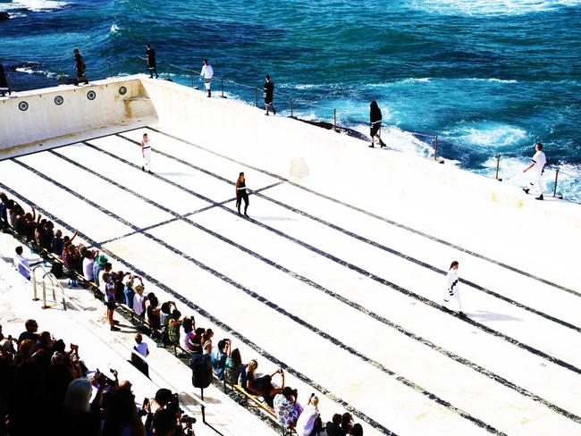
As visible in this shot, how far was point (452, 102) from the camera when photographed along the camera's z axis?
3250cm

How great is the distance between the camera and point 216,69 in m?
37.6

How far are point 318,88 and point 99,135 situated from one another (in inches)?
565

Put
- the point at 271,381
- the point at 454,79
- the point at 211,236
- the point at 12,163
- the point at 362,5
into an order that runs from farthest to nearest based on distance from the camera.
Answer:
1. the point at 362,5
2. the point at 454,79
3. the point at 12,163
4. the point at 211,236
5. the point at 271,381

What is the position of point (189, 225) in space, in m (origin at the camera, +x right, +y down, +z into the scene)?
(-2.38, 0.18, 17.50)

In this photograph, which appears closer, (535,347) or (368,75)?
(535,347)

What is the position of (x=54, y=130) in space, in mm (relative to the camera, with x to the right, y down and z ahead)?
(-7325, -2700, 22922)

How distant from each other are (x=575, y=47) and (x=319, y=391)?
34.6m

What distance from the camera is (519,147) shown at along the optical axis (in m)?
27.1

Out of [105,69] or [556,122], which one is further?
[105,69]

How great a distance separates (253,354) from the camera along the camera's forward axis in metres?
12.9

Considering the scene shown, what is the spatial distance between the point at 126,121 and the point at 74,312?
1315 cm

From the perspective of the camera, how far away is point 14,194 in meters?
19.1

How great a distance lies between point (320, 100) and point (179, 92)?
11355 mm

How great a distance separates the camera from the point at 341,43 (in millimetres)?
43531

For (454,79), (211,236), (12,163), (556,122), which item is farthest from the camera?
(454,79)

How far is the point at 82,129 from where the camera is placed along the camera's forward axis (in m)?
23.5

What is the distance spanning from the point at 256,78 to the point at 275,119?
1691 cm

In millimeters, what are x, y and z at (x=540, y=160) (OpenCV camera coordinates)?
(5131, -1184, 15195)

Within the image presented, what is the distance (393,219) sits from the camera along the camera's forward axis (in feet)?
57.1

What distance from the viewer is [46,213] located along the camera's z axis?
712 inches

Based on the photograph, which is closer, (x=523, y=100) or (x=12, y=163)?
(x=12, y=163)

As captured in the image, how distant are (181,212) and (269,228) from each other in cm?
238
